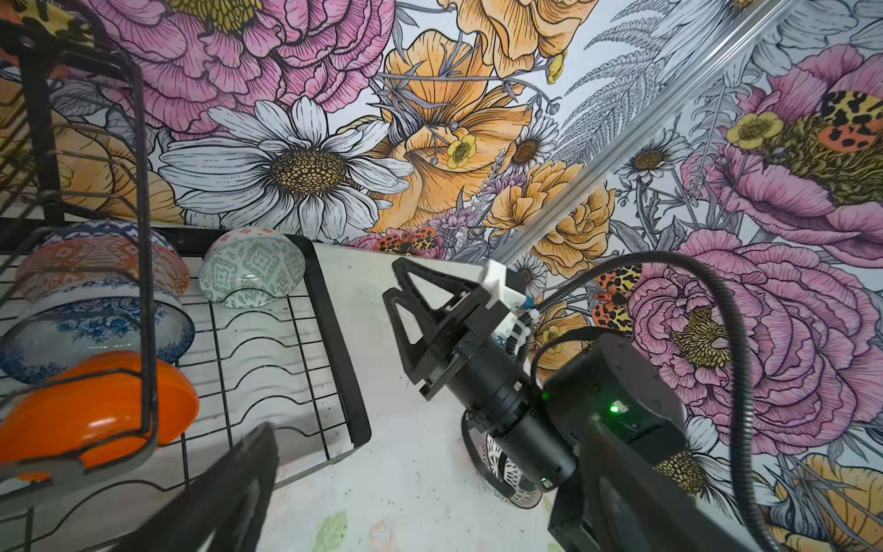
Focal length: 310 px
Toward which side of the frame must the dish rack seen at (265,365) be moved to get to the plain orange bowl seen at (65,416)? Say left or right.
Answer: left
Which direction in the image, down or up, should the plain orange bowl seen at (65,416) be moved toward the blue-white floral bowl seen at (81,323)?
Answer: up
Toward which side of the frame must the dish rack seen at (265,365) be moved to get to the blue-white floral bowl seen at (81,323)? Say left or right.
Answer: left
In the direction the gripper is pointing, would moving 0.37 metres take the fingertips beyond the dish rack seen at (265,365)? Write 1 for yes and 0 for no.
Answer: 1
